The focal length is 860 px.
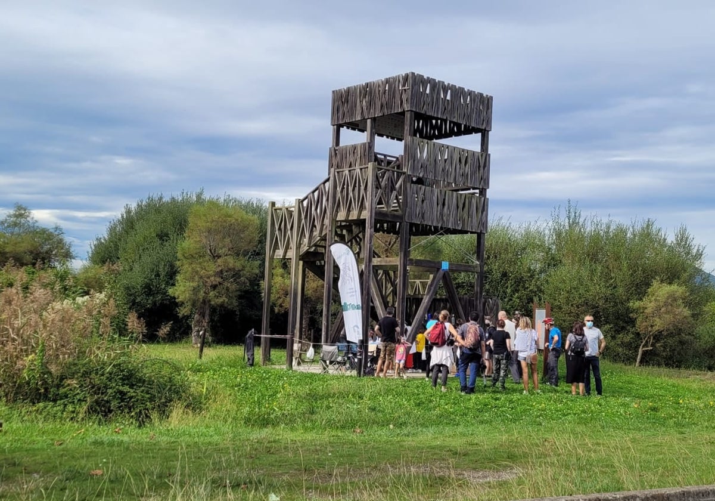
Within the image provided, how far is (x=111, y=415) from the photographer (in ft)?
40.6

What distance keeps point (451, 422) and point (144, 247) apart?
3775cm

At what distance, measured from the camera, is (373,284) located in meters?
24.9

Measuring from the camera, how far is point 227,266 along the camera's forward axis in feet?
141

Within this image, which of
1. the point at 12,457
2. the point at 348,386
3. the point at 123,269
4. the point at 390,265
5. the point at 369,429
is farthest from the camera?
the point at 123,269

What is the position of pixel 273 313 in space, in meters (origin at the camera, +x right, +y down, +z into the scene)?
(-4.54, 3.41, 46.47)

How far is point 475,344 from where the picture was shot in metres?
16.9

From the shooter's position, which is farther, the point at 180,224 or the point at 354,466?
the point at 180,224

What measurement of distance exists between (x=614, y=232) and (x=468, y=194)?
18.3m

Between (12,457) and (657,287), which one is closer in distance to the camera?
(12,457)

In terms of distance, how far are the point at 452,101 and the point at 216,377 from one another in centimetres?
1150

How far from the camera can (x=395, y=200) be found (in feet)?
80.2

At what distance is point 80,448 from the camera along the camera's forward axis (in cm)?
953

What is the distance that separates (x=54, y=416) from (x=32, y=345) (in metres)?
1.31

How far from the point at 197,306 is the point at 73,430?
32617 millimetres

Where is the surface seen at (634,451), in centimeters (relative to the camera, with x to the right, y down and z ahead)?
(334, 242, 1034)

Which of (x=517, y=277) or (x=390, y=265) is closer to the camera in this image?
(x=390, y=265)

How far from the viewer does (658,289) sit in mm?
38000

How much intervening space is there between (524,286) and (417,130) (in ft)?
59.5

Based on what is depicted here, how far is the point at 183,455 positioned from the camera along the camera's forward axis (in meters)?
9.18

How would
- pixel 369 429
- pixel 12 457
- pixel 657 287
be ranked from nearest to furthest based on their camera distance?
pixel 12 457, pixel 369 429, pixel 657 287

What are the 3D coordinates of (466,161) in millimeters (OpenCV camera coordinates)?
(3315, -2682, 25953)

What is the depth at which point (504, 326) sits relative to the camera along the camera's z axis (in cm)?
1845
